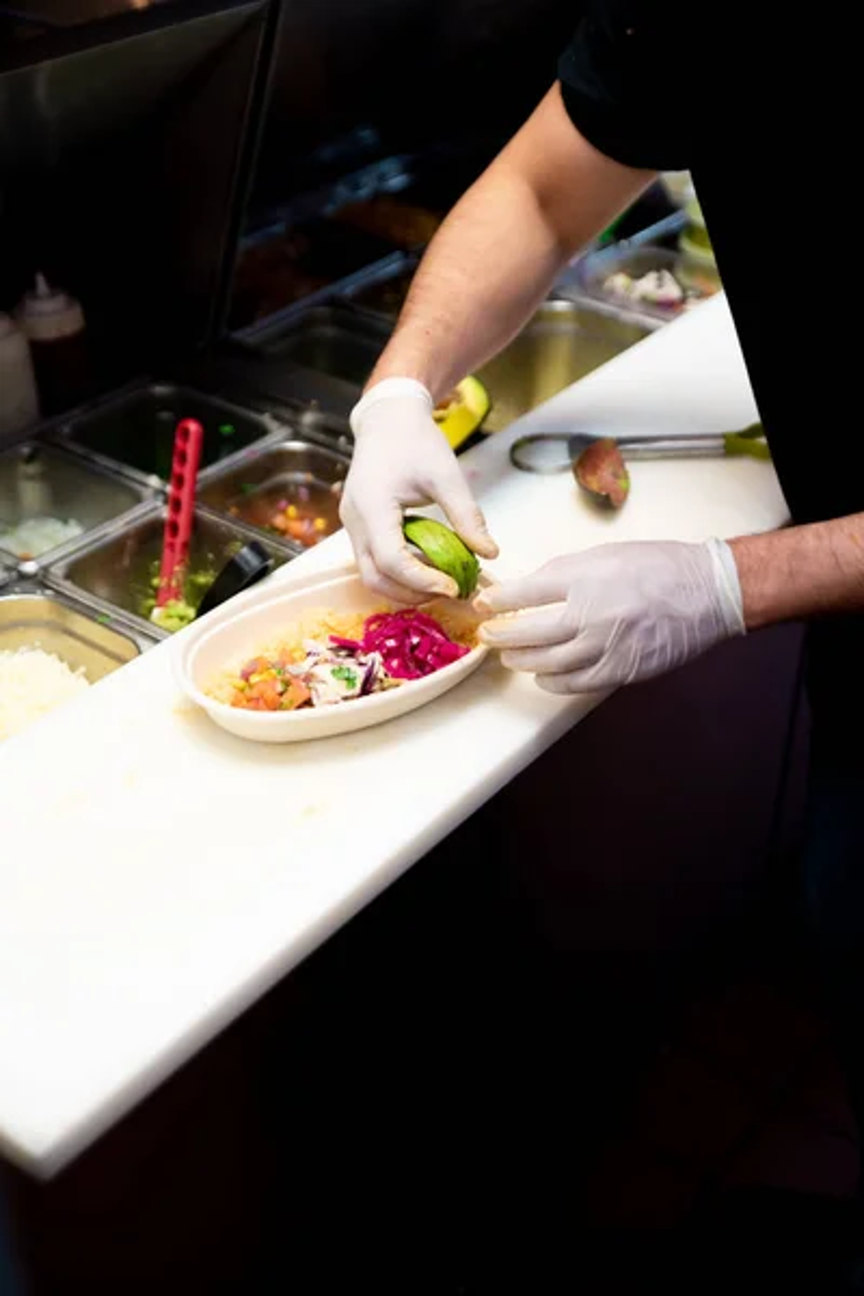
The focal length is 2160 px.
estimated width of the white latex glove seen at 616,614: 9 centimetres.
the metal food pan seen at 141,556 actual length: 20 centimetres.
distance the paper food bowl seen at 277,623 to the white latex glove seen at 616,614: 24 centimetres.
